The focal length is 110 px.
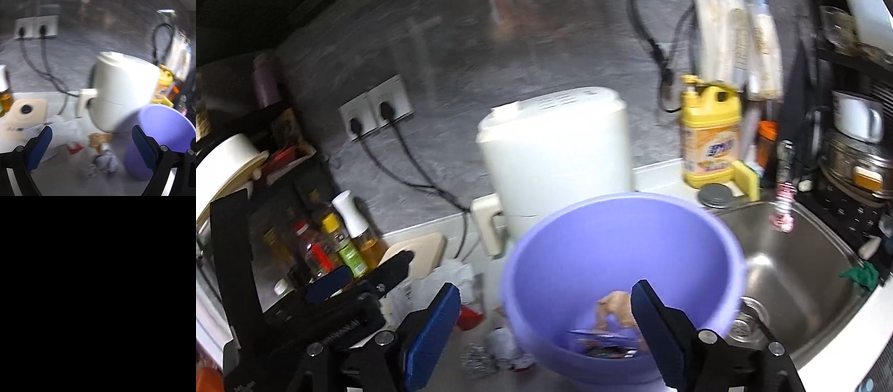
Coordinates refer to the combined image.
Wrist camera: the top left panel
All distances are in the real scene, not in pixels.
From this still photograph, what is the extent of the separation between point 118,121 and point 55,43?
372mm

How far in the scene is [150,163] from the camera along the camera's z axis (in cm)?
6.8

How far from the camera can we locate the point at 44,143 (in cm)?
8.5

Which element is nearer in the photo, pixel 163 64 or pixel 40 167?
pixel 40 167

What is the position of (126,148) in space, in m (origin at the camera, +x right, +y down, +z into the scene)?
(0.101, 0.171, 0.330)

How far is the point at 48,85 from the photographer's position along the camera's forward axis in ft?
1.452

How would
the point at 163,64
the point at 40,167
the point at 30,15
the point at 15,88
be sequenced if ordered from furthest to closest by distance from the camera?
1. the point at 163,64
2. the point at 15,88
3. the point at 30,15
4. the point at 40,167

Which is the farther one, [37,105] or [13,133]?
[37,105]

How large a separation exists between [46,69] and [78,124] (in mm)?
265

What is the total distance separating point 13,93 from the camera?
399mm

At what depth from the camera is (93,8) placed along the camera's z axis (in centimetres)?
31.8

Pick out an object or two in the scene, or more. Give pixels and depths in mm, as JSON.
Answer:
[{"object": "red wrapper", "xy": [75, 147], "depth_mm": 265}]

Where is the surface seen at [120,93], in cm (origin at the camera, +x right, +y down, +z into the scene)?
(6.1, -1.4, 29.1)

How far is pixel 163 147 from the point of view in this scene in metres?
0.069

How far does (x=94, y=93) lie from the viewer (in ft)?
1.182

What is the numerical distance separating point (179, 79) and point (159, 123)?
1.596ft

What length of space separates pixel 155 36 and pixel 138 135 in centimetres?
57.1

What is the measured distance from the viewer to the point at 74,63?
42.9 centimetres
